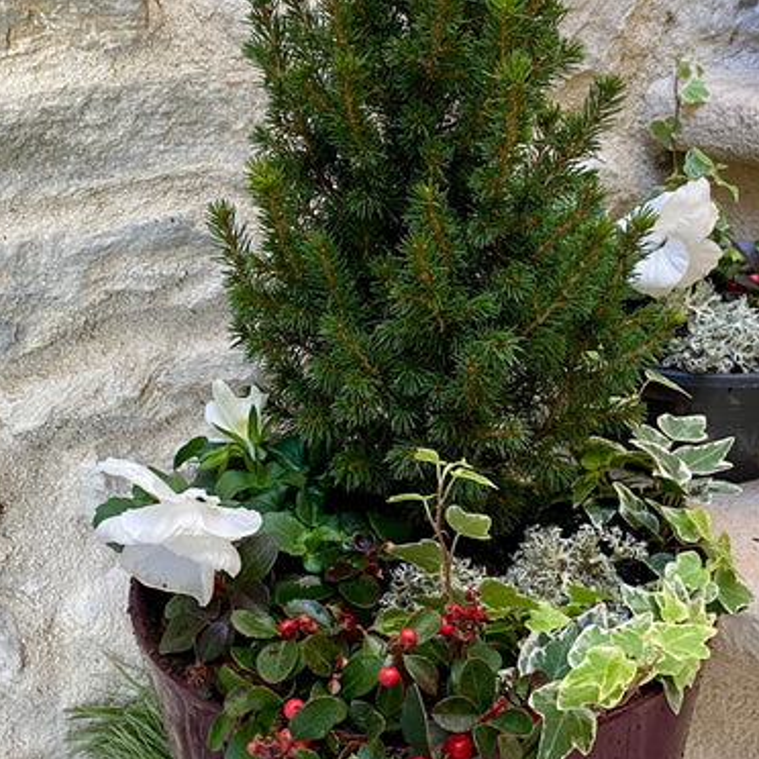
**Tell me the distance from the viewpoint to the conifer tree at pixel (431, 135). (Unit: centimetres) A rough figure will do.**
Approx. 76 cm.

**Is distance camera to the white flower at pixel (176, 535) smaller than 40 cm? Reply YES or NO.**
NO.

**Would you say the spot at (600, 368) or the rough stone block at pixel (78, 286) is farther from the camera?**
The rough stone block at pixel (78, 286).

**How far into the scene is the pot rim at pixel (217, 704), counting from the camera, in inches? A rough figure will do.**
Approx. 29 in.

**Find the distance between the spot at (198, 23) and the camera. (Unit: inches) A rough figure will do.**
Approx. 37 in.

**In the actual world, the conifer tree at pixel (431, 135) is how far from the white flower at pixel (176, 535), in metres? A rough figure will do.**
Approx. 0.22 m.

